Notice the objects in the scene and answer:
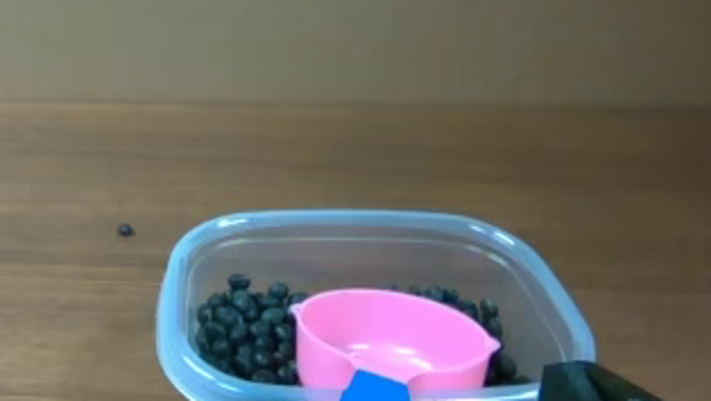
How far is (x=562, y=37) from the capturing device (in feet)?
2.142

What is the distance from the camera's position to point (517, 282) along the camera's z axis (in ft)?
1.120

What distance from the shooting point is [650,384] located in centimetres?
39.1

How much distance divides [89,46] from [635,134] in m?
0.450

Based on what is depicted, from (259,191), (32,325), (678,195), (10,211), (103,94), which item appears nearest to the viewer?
(32,325)

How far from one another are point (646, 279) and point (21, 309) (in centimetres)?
35.0

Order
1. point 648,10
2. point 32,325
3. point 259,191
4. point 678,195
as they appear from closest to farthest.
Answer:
1. point 32,325
2. point 259,191
3. point 678,195
4. point 648,10

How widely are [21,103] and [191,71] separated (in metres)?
0.148

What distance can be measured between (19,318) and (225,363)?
0.136 meters

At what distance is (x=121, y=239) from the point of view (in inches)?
17.07

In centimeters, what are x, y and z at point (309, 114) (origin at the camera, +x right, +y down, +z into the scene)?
(-4.0, -7.2, 61.7)

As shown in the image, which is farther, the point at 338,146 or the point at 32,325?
the point at 338,146

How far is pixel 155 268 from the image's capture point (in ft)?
1.360

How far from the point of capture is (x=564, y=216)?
0.519 m

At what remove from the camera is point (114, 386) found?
33.6 cm

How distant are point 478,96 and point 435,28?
0.249 feet

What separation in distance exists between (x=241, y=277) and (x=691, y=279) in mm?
274

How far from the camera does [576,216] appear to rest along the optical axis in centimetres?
52.1

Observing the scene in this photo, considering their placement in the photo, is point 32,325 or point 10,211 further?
point 10,211

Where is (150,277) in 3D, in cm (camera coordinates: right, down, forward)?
(-11.6, 4.4, 40.8)

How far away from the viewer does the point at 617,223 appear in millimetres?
518

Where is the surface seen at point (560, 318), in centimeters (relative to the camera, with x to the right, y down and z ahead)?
(7.6, 4.4, 31.1)

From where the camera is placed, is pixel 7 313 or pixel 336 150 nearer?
pixel 7 313
